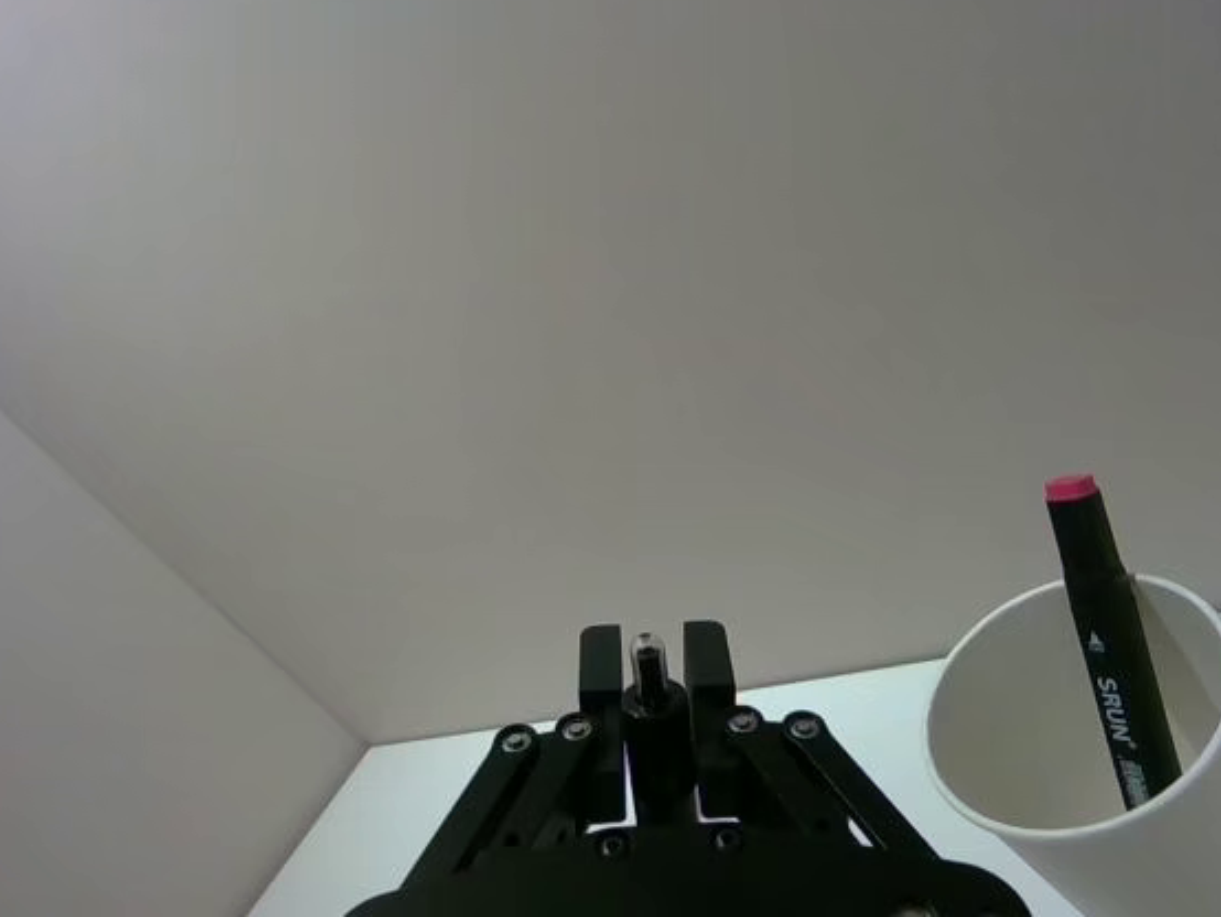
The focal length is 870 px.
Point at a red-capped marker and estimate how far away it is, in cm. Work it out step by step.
Position in the image: (1107, 644)
Edges: (1082, 647), (1144, 632)
Apparent span = √((1144 − 1082)² + (647 − 632)²) = 64 px
Real span ≈ 1.7 cm
Depth = focal length × real span / apparent span = 870 × 1.7 / 64 = 23.1 cm
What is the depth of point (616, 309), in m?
0.403
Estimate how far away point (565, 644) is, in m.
0.615
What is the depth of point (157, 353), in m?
0.593
